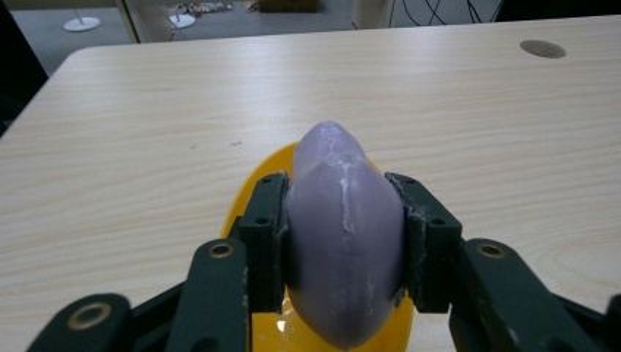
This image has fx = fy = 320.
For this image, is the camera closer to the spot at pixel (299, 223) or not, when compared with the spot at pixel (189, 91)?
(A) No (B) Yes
(B) Yes
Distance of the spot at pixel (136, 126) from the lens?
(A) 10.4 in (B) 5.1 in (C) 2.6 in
(A) 10.4 in
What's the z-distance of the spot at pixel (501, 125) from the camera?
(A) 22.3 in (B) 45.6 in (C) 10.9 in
(C) 10.9 in
